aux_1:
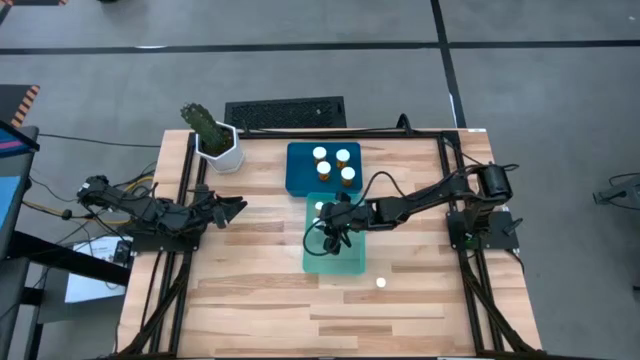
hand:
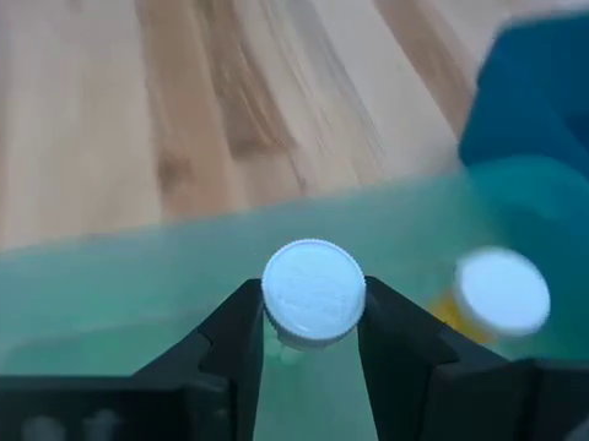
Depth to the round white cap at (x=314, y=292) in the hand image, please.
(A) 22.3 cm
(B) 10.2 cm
(B) 10.2 cm
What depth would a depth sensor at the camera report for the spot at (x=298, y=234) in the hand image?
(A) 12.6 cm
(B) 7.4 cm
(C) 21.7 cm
(C) 21.7 cm
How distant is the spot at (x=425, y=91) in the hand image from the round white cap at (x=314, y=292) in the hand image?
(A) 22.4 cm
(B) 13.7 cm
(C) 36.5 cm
(A) 22.4 cm
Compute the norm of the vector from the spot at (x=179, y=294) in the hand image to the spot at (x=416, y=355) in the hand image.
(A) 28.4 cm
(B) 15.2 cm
(B) 15.2 cm
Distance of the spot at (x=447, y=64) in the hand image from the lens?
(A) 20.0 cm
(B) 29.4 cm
(B) 29.4 cm
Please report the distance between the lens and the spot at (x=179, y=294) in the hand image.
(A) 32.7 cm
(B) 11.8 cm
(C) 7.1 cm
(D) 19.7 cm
(D) 19.7 cm
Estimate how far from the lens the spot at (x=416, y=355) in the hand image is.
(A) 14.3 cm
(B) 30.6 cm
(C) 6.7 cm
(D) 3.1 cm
(C) 6.7 cm
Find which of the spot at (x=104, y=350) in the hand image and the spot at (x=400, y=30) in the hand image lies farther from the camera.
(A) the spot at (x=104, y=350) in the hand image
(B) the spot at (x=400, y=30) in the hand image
(B) the spot at (x=400, y=30) in the hand image
